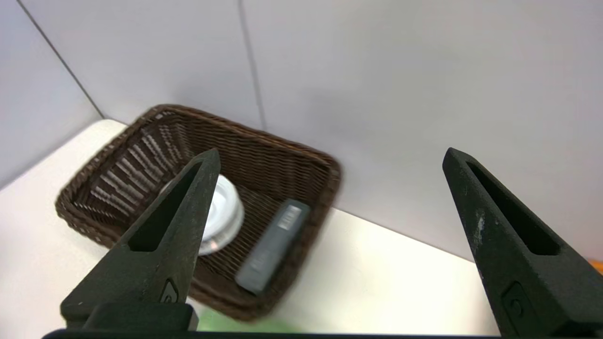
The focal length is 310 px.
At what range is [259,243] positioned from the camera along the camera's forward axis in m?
0.378

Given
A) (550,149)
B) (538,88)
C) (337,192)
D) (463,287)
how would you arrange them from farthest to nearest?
(463,287)
(337,192)
(550,149)
(538,88)

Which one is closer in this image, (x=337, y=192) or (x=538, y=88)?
(x=538, y=88)

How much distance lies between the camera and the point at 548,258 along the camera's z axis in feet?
0.235

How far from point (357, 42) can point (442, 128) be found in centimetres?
10.6

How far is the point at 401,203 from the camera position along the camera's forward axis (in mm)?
371

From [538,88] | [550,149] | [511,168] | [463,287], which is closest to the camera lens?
[538,88]

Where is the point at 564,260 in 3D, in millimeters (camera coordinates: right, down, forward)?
(61, 21, 71)

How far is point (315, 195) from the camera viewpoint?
39.5 centimetres

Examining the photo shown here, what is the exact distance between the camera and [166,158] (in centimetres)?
45.6

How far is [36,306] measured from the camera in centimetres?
36.3

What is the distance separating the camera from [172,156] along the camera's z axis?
46.4 centimetres

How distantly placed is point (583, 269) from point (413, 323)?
0.317 meters

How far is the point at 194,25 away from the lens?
32.1 cm

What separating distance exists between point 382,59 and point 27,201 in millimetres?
551

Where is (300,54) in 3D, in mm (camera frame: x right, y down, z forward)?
(-3, -110, 285)

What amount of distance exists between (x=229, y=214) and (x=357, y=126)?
19.7cm

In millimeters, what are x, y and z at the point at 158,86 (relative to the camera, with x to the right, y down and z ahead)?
(-210, -123, 439)

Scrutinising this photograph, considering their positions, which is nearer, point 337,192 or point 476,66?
point 476,66

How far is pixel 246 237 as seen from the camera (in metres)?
0.413

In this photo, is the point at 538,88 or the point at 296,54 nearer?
the point at 538,88

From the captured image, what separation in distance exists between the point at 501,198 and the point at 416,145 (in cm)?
21.7

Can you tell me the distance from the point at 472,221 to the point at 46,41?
0.646 metres
